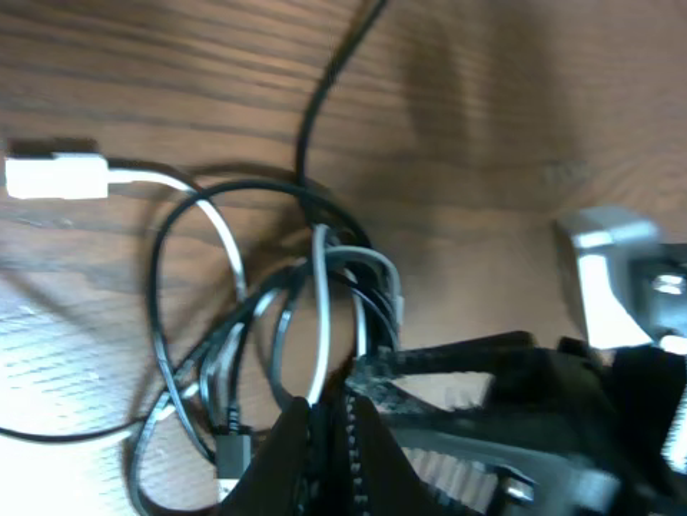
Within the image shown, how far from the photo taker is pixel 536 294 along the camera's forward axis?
1.287ft

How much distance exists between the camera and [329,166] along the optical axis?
0.220 meters

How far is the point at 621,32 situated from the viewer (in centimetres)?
38.5

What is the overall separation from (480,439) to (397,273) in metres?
0.115

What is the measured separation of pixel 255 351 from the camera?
0.710 ft

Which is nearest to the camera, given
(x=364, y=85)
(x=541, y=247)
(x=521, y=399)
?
(x=521, y=399)

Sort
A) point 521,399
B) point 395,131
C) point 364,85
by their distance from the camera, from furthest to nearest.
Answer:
1. point 395,131
2. point 364,85
3. point 521,399

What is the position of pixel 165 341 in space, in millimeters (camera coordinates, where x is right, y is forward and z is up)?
(-72, 186, -34)

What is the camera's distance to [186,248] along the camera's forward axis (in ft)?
0.599

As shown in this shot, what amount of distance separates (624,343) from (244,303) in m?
0.139

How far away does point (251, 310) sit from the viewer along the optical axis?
19.8 cm

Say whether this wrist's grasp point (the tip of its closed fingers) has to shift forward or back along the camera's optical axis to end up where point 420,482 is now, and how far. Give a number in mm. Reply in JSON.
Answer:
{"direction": "back", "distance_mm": 32}

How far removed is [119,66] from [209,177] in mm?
49

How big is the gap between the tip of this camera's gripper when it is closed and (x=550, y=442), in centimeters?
8.1

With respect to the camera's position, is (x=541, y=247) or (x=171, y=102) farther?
(x=541, y=247)

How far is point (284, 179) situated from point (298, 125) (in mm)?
24

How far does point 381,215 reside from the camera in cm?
25.0

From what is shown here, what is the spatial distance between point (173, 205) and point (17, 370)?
0.077 m

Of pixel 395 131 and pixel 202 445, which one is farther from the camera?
pixel 395 131

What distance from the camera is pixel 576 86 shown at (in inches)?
13.97

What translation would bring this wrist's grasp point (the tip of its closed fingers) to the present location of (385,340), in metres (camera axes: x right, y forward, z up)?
(0.026, 0.158, -0.011)

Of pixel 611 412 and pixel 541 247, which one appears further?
pixel 541 247

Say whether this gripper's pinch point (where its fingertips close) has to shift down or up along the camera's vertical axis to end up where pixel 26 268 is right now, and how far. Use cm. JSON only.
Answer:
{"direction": "up", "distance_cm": 3.0}

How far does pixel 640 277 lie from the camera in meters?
0.136

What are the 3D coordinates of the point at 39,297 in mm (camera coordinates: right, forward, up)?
(-102, 152, -13)

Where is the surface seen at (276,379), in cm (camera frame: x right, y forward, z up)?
(-3.2, 22.2, -5.8)

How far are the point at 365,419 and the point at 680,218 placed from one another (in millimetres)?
694
